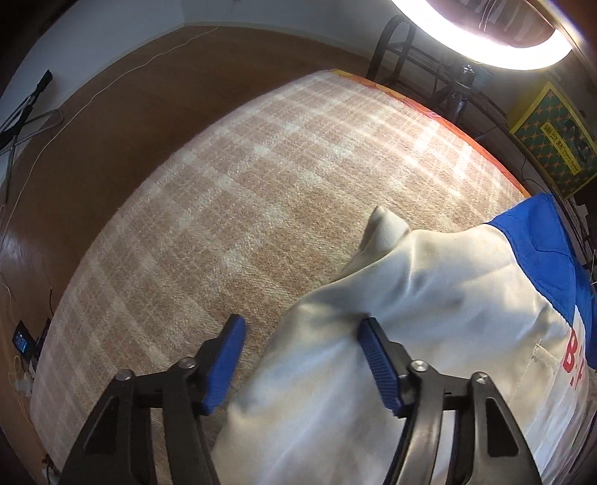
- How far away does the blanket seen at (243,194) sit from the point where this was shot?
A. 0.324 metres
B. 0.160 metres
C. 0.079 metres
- B
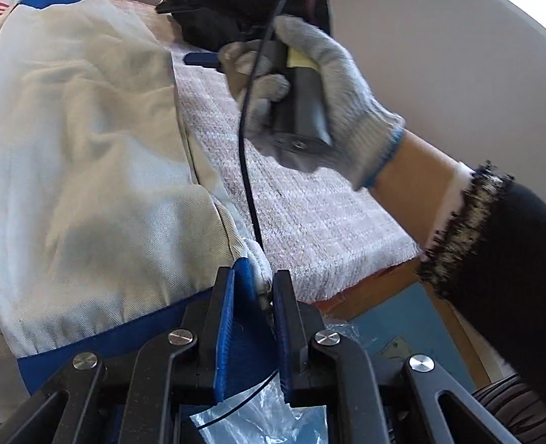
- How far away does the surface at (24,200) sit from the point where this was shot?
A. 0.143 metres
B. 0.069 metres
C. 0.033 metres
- A
